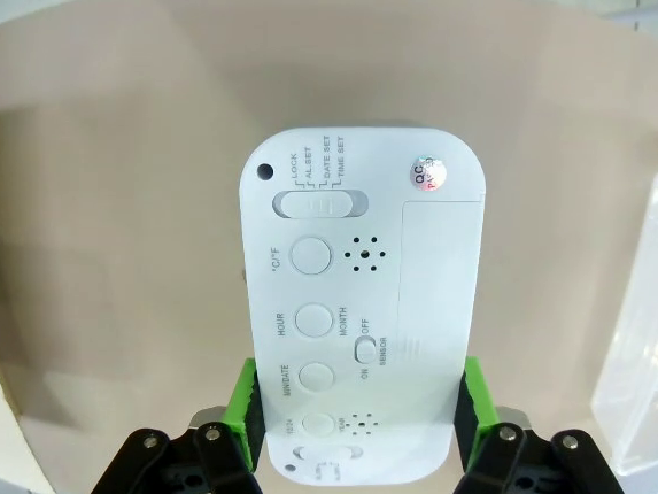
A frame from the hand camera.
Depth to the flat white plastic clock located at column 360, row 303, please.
About 4 inches.
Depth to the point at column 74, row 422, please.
About 16 inches.
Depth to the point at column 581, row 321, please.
About 14 inches.
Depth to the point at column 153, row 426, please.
About 16 inches.
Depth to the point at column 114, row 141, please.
About 12 inches.
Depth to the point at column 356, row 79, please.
About 11 inches.
